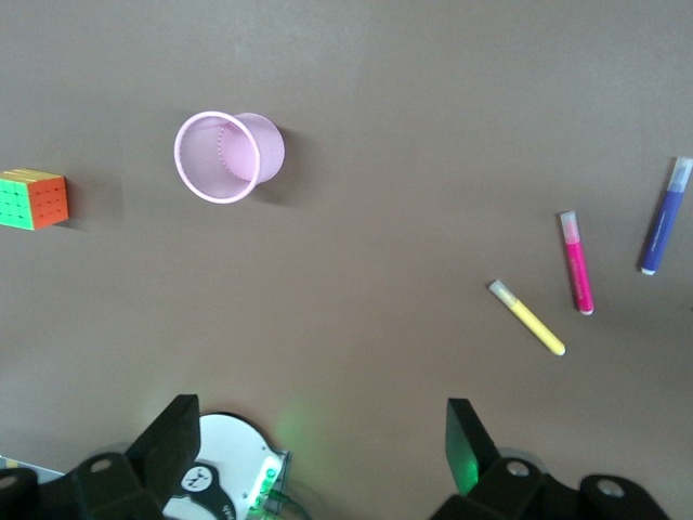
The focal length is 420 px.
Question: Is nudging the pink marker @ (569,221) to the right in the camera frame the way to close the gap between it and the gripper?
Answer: No.

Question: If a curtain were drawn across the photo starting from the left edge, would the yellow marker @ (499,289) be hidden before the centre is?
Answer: No.

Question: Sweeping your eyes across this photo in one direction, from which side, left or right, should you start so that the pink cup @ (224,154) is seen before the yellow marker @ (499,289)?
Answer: Left.

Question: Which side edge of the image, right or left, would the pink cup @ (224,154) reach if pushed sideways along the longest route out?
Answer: Right.

